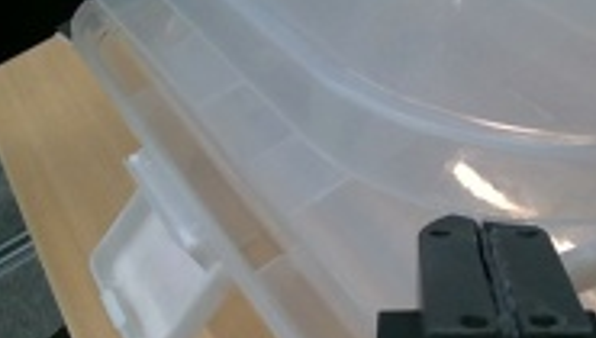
Estimate the camera's range to the point at (136, 294). Answer in cm.
=> Maybe 27.6 cm.
Now find how far the point at (153, 307) is from the point at (4, 217). Answer in cm.
=> 151.5 cm or so.
How far away does the point at (130, 243) sit from the point where this was shot? Answer in cm.
=> Around 29.0 cm.
